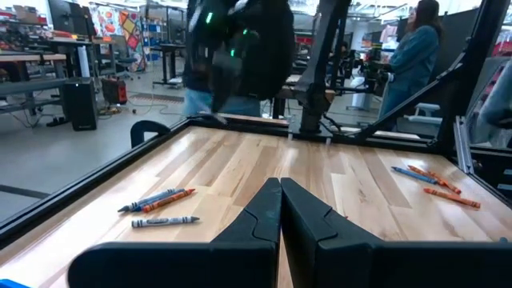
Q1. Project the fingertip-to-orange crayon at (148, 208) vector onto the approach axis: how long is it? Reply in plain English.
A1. About 241 mm, forward only.

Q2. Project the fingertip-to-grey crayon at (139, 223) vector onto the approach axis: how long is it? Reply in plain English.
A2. About 204 mm, forward only.

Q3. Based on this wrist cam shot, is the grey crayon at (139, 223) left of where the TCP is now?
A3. yep

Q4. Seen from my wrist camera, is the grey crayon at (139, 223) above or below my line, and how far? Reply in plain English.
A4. Offset is 169 mm down.

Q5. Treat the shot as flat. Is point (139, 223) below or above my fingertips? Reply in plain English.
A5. Point (139, 223) appears below the fingertips in the shot.

